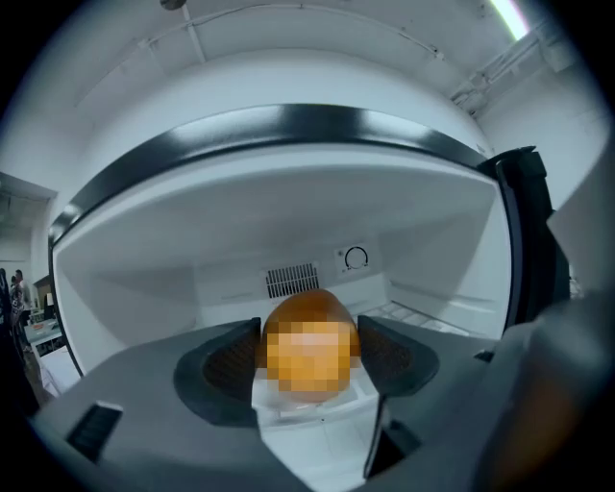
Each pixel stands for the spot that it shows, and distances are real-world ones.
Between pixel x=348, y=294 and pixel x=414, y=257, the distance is 130 millimetres.
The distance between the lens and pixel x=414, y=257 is 190 millimetres.
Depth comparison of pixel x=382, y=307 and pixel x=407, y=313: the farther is pixel x=382, y=307.
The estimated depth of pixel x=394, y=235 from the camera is 227 millimetres.
